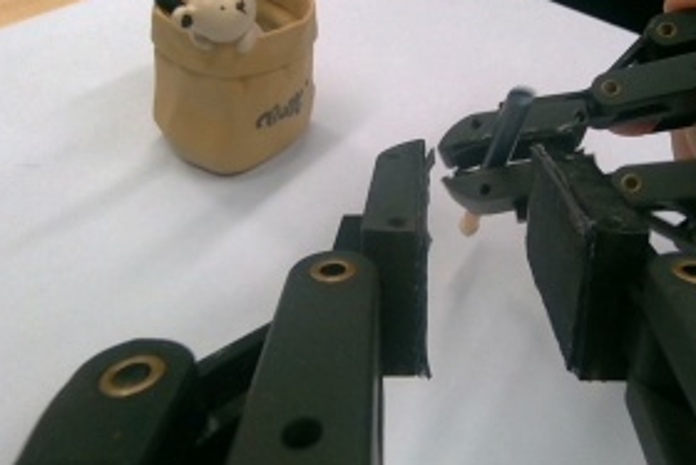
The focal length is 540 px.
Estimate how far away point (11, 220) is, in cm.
24.2
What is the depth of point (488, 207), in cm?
15.1
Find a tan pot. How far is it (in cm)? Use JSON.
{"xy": [232, 98], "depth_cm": 25.1}
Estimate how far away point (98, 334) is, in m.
0.211
